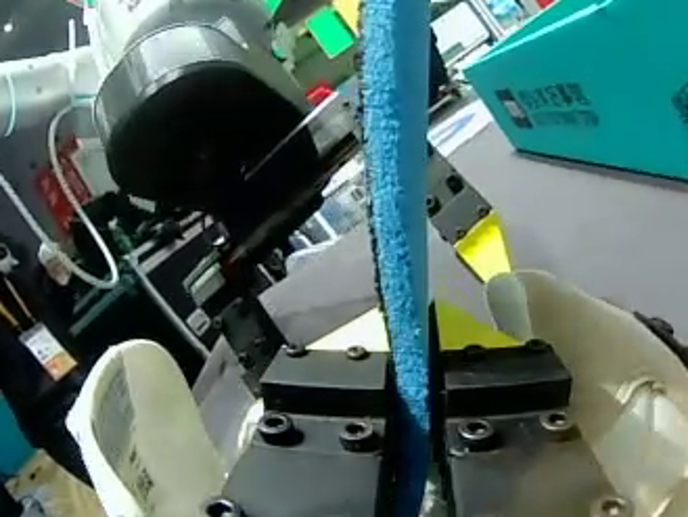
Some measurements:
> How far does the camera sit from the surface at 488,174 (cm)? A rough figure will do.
Close to 58 centimetres.
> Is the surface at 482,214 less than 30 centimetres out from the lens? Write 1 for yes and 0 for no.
1
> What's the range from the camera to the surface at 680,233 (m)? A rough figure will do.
The depth is 0.21 metres.
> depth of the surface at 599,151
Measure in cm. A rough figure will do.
The surface at 599,151 sits about 34 centimetres away.
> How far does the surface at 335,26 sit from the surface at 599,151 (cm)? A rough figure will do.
Best guess: 746 centimetres.
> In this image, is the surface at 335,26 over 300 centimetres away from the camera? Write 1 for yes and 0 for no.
1
